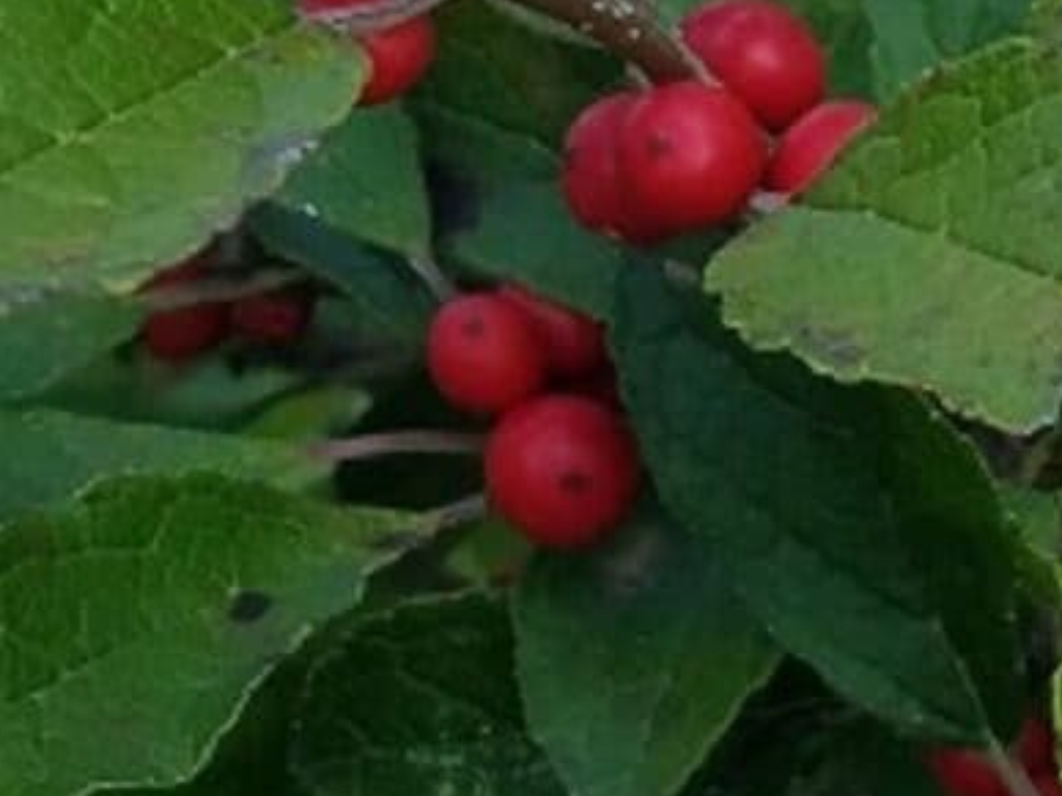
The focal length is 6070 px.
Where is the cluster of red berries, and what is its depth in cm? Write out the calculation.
Position in the image: (539, 410)
Edge pixels: (476, 289), (602, 539)
Size in pixels = sqrt((602 - 476)**2 + (539 - 289)**2) = 280 px
Physical size ~ 1.3 cm
Distance from the camera = focal length * physical size / size in pixels = 6070 * 1.3 / 280 = 28.2 cm
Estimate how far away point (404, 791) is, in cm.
28.8
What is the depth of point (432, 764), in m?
0.289
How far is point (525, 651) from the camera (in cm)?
28.2
